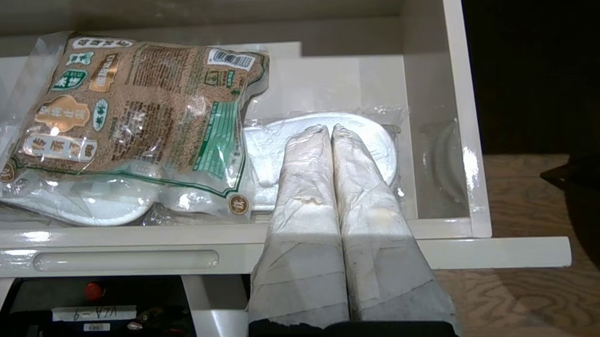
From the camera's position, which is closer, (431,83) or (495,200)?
(431,83)

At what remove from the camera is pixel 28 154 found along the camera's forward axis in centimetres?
39.5

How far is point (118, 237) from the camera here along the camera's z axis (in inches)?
10.26

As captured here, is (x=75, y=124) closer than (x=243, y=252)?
No

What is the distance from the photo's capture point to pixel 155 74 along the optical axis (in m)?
0.418

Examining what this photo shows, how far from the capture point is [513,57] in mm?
870

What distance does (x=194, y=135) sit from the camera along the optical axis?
15.60 inches

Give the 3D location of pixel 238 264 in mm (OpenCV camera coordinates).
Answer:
(-41, 63, 254)

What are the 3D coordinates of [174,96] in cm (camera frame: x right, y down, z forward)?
(-13.5, -7.8, 41.0)

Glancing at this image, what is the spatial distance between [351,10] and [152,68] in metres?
0.239

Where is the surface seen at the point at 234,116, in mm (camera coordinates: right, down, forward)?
(-69, -55, 402)

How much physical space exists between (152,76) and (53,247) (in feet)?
0.719

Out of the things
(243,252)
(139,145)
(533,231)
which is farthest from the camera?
(533,231)

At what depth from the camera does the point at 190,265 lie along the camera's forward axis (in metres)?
0.256

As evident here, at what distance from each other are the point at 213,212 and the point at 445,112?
0.757 feet

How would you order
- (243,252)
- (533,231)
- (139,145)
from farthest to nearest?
(533,231), (139,145), (243,252)

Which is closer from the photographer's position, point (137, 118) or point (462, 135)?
point (462, 135)

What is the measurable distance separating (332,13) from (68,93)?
315 millimetres

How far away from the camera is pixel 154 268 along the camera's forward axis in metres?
0.257

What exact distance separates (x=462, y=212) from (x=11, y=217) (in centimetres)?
46.5

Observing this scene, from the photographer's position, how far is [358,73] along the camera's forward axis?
0.444 meters

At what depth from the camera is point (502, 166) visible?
0.819m

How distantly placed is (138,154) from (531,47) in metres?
0.890
